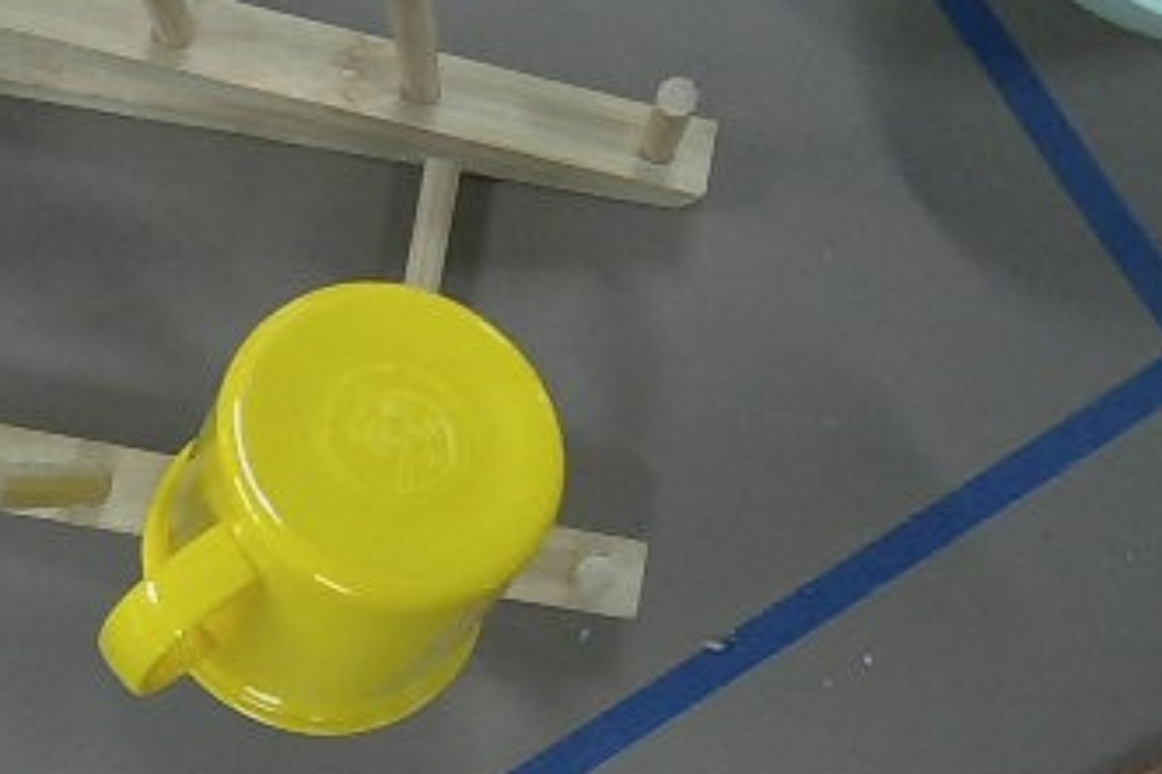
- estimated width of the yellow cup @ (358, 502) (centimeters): 6.0
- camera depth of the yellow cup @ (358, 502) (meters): 0.288
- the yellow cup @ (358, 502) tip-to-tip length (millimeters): 94
